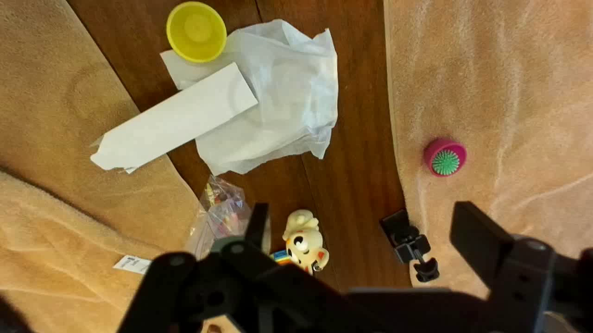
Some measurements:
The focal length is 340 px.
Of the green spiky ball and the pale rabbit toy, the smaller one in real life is the green spiky ball.
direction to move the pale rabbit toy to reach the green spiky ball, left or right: right
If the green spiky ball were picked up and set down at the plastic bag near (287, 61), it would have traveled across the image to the left.
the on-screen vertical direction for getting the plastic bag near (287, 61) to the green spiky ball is down
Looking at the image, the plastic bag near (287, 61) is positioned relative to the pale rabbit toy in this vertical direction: up.
